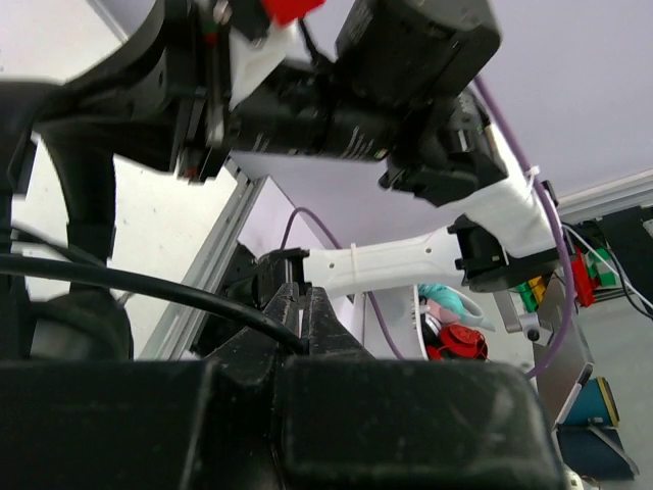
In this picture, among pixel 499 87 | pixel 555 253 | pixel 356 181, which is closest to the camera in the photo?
pixel 555 253

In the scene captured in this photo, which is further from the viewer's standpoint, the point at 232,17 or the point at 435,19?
the point at 435,19

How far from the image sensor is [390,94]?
20.8 cm

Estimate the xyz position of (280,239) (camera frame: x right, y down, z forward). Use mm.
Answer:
(-73, -18, 762)

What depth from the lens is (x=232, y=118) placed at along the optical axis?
200mm

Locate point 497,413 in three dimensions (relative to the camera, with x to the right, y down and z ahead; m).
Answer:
(0.014, 0.013, 0.032)

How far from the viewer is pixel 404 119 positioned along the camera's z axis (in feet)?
0.81

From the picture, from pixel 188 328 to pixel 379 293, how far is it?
535 millimetres

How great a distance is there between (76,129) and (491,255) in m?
0.41

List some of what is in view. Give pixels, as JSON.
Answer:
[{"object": "cable", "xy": [153, 291]}]

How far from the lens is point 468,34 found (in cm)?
18.0

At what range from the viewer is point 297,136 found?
0.23m

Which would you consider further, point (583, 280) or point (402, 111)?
point (583, 280)

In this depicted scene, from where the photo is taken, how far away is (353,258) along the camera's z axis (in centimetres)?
50.3

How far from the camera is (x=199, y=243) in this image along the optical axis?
58.4 cm

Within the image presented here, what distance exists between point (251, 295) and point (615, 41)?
602 mm

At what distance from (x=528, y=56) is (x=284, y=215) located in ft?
1.58

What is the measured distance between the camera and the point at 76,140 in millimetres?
229
